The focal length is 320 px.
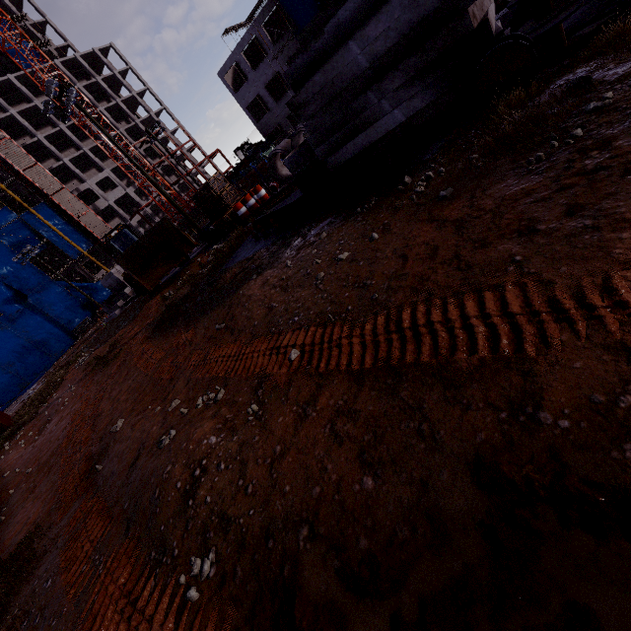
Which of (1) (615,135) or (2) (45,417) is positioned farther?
(2) (45,417)

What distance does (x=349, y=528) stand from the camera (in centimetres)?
207

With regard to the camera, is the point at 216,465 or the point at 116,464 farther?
the point at 116,464

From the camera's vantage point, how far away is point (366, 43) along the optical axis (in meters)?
6.10

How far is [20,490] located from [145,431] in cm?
660

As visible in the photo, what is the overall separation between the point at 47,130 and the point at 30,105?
458cm

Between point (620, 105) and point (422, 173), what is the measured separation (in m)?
2.53

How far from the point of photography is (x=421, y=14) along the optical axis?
550 cm

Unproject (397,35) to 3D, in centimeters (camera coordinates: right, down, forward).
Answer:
(152, -517, 584)

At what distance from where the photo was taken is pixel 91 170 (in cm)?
5547

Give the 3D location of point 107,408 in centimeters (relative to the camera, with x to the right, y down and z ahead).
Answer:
(-524, 235, 796)

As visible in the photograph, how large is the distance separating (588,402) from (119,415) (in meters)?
7.83

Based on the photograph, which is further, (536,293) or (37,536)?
(37,536)

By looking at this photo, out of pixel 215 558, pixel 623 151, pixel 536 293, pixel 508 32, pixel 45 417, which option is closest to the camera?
pixel 536 293

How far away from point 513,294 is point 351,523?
6.63ft

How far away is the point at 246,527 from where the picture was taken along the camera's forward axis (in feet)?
8.36

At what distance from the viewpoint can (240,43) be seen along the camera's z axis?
118ft

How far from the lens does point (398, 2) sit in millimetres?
5512

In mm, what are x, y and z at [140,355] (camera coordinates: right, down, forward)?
(-5439, 1241, 9805)

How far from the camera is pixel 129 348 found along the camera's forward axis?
472 inches

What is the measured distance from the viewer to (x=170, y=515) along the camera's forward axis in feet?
9.99

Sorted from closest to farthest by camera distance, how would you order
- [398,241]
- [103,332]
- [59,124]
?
[398,241]
[103,332]
[59,124]

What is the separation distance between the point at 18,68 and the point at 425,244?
81.1 metres
